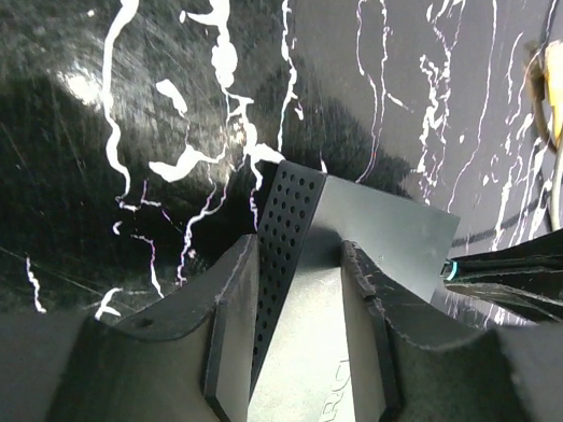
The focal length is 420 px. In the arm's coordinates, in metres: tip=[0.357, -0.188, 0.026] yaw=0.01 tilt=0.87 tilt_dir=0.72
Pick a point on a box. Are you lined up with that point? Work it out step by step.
Box: pixel (323, 304)
Spot straight below the gripper: (303, 253)
Error right in the image ≈ 0.002 m
Error up in the image ≈ -0.018 m
Image right, in the arm's axes = (cos(yaw), sin(yaw)) = (cos(0.01), sin(0.01)) = (1.000, 0.010)
Image up, in the arm's axes = (-sin(yaw), cos(yaw)) = (-0.010, 1.000)
Move = error right * image right + error up * image up = 0.002 * (1.000, 0.010) + (-0.018) * (-0.010, 1.000) = (0.002, -0.018) m
Goal = tip + move = (0.357, -0.188) + (0.002, -0.018) = (0.359, -0.206) m
Length of the move = sqrt(0.002^2 + (-0.018)^2) = 0.018 m
Lined up (within 0.02 m)? 0.018 < 0.02, so yes
